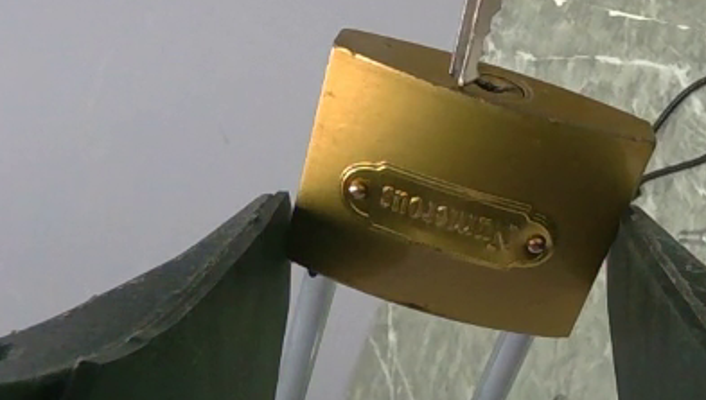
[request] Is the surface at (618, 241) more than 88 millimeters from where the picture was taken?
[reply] yes
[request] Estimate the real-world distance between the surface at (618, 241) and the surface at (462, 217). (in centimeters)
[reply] 2.7 centimeters
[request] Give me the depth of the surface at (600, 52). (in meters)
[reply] 0.623 meters
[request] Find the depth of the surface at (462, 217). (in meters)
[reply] 0.134 meters
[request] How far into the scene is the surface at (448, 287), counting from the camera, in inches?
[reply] 5.6 inches
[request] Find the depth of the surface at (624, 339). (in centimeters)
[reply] 11.8 centimeters
